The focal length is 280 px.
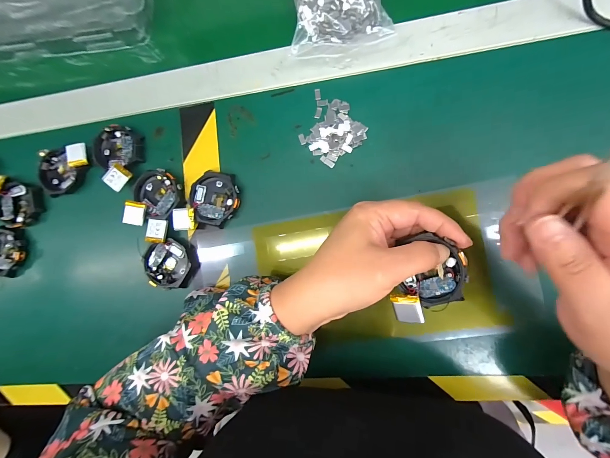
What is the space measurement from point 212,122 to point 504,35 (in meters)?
0.284

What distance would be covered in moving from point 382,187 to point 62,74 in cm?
44.4

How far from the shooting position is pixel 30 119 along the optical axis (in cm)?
31.3

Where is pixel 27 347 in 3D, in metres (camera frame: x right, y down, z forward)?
(-0.592, 0.253, 0.596)

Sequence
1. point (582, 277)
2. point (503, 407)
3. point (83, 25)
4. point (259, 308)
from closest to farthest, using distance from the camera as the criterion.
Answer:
point (582, 277) < point (259, 308) < point (83, 25) < point (503, 407)

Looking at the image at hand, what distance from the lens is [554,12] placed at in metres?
0.242

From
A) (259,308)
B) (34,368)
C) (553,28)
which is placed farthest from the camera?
(34,368)

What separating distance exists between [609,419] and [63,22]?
1.856 feet

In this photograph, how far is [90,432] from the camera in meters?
0.181

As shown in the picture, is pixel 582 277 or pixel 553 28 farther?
pixel 553 28

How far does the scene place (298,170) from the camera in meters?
0.274

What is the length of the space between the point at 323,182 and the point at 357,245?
11.0 centimetres

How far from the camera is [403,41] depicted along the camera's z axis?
0.868ft

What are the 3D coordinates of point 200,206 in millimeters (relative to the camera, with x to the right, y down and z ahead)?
(-105, -22, 280)

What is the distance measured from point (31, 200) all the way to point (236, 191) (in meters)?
0.253

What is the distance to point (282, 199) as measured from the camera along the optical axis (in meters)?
0.277

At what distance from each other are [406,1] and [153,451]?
2.122 feet

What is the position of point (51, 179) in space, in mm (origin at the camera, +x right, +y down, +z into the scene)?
(-287, -56, 317)

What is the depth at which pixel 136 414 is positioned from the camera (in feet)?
0.639

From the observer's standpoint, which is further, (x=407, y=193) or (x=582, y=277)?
(x=407, y=193)

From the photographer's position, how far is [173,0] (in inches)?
15.07

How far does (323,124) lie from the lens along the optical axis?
26.9 cm

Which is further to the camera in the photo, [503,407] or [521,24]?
[503,407]
